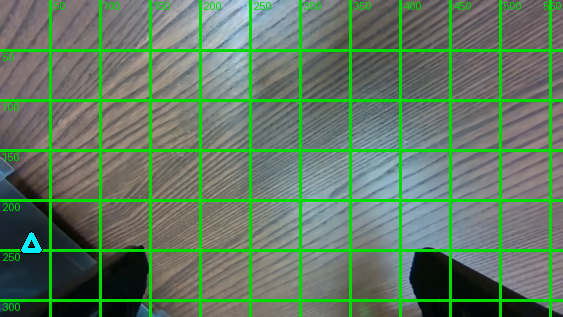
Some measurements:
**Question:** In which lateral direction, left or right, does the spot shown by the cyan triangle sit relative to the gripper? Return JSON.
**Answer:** {"answer": "left"}

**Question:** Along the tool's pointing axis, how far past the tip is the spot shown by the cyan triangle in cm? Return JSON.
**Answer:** {"answer_cm": 12.7}

